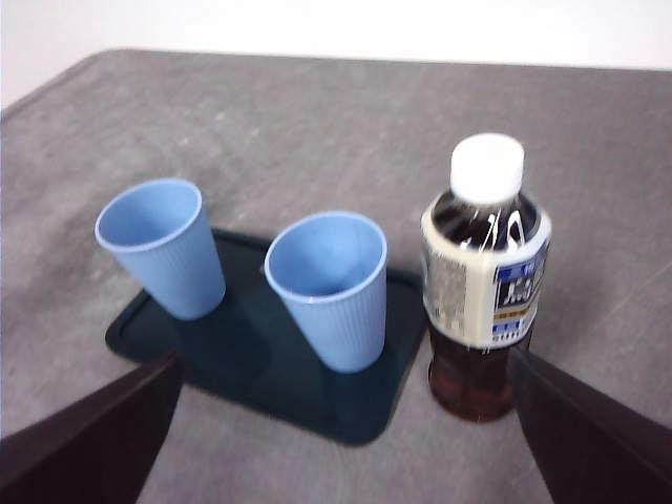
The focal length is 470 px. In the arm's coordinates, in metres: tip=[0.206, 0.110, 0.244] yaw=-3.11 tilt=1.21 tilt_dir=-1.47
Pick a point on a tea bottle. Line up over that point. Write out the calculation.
Tea bottle: at (485, 277)
Spot straight below the gripper: below the picture
Offset right in the picture ≈ 0.054 m
Offset up in the picture ≈ 0.083 m
Picture right, in the arm's axes = (cos(yaw), sin(yaw)) = (cos(-3.11), sin(-3.11)) = (-1.000, -0.032)
Picture up, in the arm's axes = (-sin(yaw), cos(yaw)) = (0.032, -1.000)
Move = offset right * picture right + offset up * picture up = 0.054 * (-1.000, -0.032) + 0.083 * (0.032, -1.000) = (-0.051, -0.085) m
New position = tip + move = (0.206, 0.110) + (-0.051, -0.085) = (0.155, 0.025) m
Length of the move = sqrt((-0.051)^2 + (-0.085)^2) = 0.099 m
Lined up to begin with (within 0.02 m)? 0.099 >= 0.02, so no
